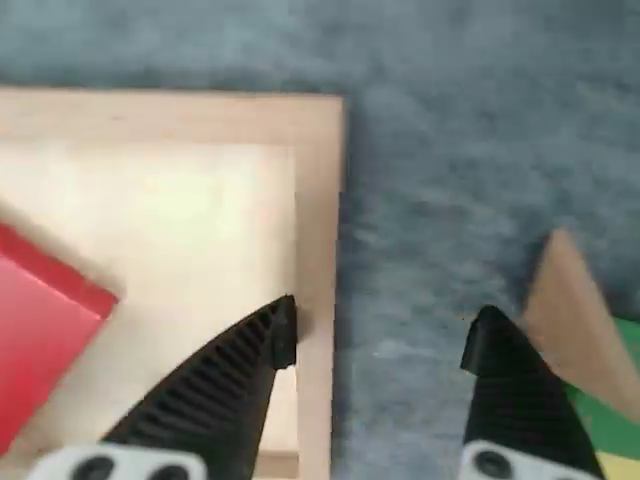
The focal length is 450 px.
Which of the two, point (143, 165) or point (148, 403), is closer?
point (148, 403)

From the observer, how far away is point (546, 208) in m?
0.11

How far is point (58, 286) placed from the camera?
110 millimetres

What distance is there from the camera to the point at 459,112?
10.3 centimetres

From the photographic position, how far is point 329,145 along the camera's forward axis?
9.5cm

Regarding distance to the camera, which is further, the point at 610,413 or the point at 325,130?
the point at 610,413

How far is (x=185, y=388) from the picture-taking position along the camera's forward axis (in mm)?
88

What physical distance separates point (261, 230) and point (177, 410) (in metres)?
0.05

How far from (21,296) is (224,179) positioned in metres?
0.06

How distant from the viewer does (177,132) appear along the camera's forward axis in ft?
0.31

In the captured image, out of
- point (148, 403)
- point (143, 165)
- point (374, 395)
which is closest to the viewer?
point (148, 403)

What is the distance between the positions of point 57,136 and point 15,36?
0.03m

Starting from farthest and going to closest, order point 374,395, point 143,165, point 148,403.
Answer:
1. point 374,395
2. point 143,165
3. point 148,403

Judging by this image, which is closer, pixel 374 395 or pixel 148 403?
pixel 148 403

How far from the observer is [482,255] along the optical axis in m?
0.12

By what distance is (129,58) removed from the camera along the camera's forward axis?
0.328 ft

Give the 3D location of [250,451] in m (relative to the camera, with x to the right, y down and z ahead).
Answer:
(-0.016, 0.042, 0.089)

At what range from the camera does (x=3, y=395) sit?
0.401 ft

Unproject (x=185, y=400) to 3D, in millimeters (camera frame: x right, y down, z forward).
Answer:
(-27, 30, 86)

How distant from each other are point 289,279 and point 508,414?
0.195ft

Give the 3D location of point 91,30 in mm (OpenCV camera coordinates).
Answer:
(-52, -45, 98)

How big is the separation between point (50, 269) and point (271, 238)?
0.06m

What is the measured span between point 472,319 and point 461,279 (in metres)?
0.01
